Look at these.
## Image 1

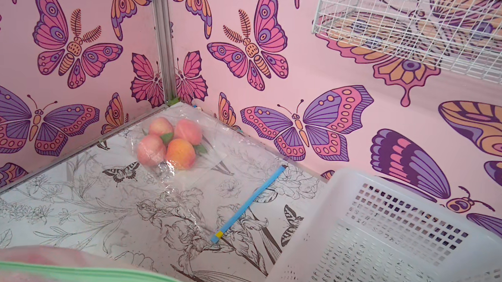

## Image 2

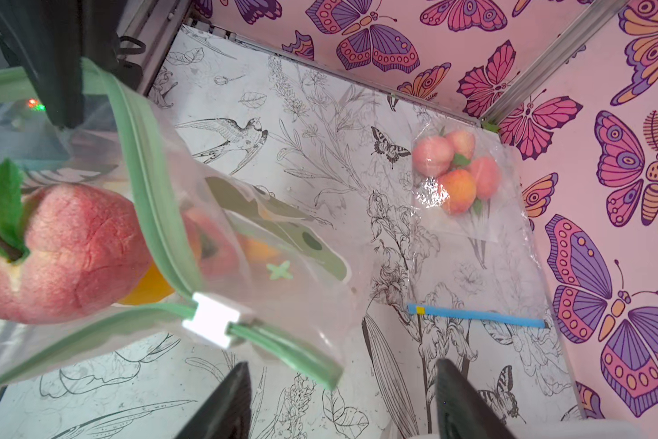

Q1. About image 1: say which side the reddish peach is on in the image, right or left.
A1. Left

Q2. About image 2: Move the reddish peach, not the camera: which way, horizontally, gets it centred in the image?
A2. Left

